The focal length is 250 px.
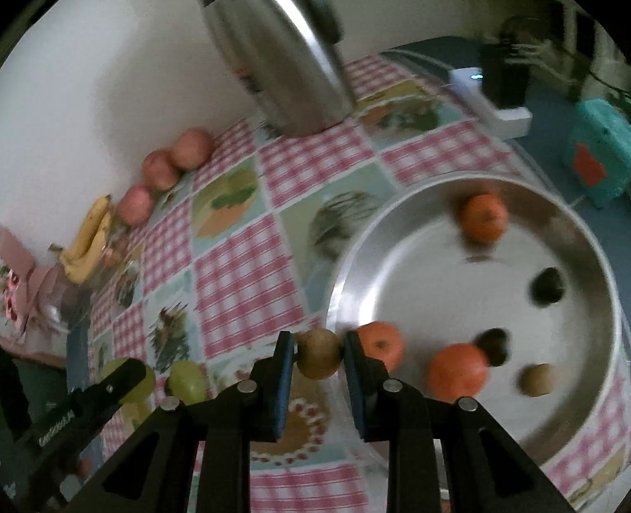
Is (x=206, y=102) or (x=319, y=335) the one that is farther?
(x=206, y=102)

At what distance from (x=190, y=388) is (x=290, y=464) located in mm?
117

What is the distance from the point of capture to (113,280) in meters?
0.39

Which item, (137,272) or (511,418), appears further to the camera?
(137,272)

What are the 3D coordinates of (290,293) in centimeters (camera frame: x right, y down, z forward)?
(-2.2, 3.3, 22.4)

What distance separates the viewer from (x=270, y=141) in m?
0.33

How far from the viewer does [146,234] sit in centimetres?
38.6

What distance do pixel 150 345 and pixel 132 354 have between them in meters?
0.06

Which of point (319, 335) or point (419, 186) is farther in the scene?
point (419, 186)

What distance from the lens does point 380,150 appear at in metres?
0.24

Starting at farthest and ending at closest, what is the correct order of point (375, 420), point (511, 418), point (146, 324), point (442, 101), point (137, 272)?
point (137, 272)
point (146, 324)
point (442, 101)
point (511, 418)
point (375, 420)

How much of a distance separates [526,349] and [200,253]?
1.147 ft

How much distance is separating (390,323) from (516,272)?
0.11 meters

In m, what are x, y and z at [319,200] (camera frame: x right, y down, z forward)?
(0.004, -0.057, 0.250)

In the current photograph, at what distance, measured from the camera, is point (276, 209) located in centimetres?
26.7

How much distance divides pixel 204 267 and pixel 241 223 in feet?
0.23

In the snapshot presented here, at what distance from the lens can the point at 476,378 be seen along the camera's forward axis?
0.12 m

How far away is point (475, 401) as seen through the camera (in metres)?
0.06

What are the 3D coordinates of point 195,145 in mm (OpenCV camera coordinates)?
(-191, -182, 347)

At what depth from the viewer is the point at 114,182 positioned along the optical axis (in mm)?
382

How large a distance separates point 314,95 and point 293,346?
0.27m

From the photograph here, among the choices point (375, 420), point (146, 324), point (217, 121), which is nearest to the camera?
point (375, 420)

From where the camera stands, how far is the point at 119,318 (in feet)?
1.10
